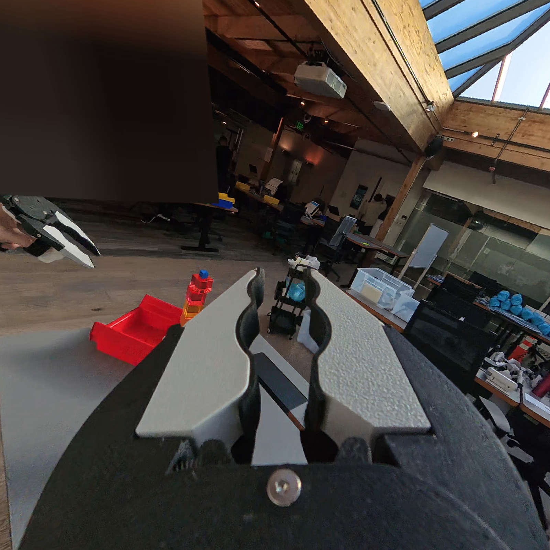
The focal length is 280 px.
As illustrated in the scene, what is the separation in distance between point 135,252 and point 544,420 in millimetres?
3651

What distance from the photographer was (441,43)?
16.221ft

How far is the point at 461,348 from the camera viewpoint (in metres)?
1.503

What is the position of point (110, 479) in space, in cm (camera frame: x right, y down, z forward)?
(-3.2, 4.1, 5.4)

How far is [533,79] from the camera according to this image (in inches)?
195.78

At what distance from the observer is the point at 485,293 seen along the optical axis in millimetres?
3926

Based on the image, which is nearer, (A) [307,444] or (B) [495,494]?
(B) [495,494]

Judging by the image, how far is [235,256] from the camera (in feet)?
14.029

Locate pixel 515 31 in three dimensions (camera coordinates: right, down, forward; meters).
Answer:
(4.007, -4.013, 4.699)

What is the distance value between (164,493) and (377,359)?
0.061m

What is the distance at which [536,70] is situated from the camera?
190.72 inches

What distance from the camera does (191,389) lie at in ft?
0.237

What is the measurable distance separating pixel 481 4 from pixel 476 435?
258.73 inches

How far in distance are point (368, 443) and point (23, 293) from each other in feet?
8.633

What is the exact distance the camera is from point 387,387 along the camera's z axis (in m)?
0.070

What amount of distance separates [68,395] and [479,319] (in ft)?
8.790

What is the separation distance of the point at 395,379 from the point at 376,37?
495.7cm

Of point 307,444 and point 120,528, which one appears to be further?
point 307,444

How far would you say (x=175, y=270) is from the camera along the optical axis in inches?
124.25

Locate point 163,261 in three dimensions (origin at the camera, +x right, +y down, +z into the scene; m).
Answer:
(-1.251, -0.134, 3.247)
